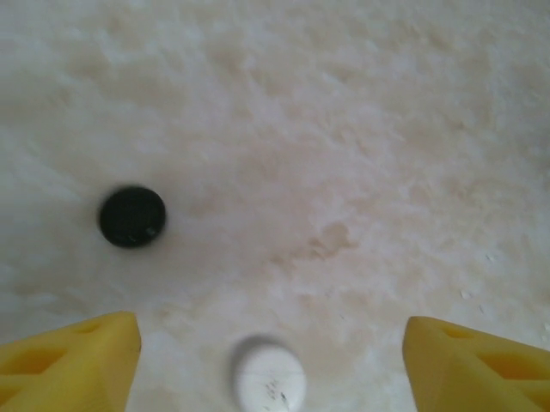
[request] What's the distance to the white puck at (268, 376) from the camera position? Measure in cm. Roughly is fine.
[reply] Around 24 cm
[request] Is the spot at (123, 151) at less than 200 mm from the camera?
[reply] Nope
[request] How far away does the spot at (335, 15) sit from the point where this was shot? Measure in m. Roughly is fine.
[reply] Around 0.41 m
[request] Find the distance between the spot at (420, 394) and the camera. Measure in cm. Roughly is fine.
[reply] Around 8 cm
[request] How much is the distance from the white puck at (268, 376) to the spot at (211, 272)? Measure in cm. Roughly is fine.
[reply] Around 9 cm
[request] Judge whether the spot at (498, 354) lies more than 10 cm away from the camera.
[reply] Nope
